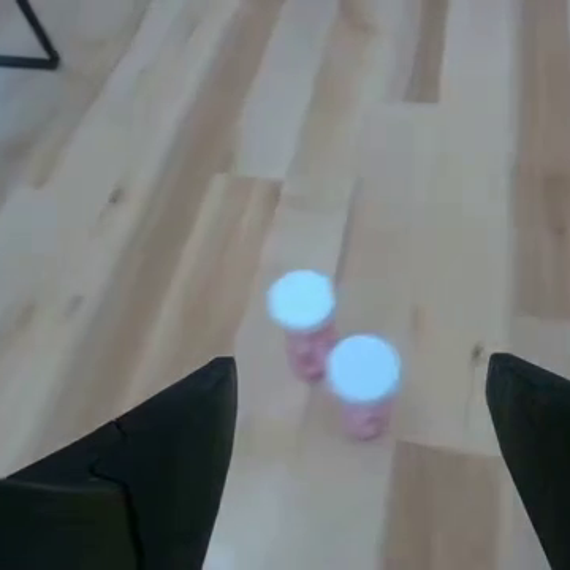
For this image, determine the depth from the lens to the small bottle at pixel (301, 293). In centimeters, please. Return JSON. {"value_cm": 20.4}
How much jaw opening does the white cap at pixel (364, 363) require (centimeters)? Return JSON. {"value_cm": 2.6}
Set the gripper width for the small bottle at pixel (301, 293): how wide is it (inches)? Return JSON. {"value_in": 0.8}
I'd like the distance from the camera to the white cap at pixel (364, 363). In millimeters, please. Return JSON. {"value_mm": 187}
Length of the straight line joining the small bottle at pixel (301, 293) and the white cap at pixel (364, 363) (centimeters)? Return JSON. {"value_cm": 3.8}
